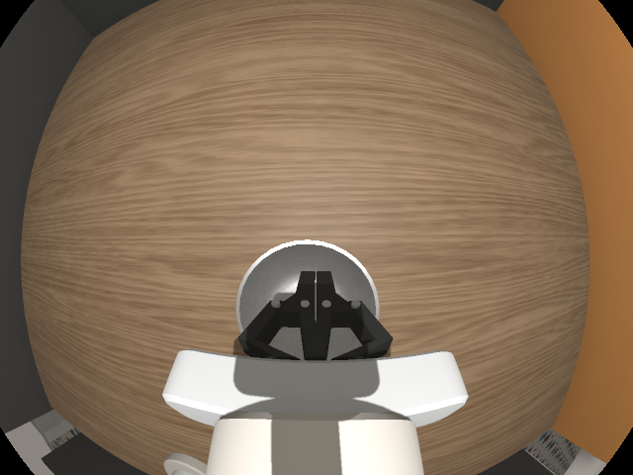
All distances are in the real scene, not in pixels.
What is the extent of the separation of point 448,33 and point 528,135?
0.747ft

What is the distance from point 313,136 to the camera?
0.220m

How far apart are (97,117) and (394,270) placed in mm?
513

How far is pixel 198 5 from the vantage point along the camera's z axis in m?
0.251

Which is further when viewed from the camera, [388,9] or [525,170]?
[388,9]

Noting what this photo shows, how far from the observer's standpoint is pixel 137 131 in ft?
0.727

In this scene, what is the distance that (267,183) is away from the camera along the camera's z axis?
215mm

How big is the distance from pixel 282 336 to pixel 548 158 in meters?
0.473

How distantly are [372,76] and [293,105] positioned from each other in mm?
108

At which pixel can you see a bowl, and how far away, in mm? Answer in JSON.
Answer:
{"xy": [282, 283], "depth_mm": 202}

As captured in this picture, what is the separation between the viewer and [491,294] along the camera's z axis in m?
0.206

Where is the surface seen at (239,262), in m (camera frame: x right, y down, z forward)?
(-0.072, 0.024, 0.208)

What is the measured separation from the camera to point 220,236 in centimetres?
21.0

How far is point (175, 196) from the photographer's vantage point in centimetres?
21.3

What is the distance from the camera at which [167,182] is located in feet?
0.705

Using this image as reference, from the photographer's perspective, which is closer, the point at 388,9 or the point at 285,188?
the point at 285,188

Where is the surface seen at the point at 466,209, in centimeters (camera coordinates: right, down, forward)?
(16.5, -3.1, 21.4)
